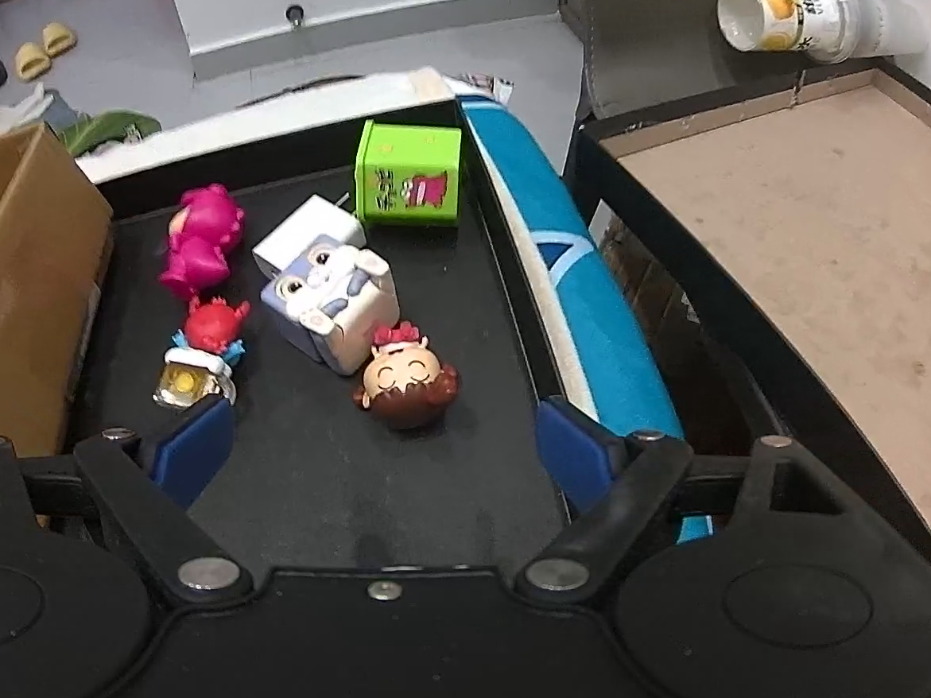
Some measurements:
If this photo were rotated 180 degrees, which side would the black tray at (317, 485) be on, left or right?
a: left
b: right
b
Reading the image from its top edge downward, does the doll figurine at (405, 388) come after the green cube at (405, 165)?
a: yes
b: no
a
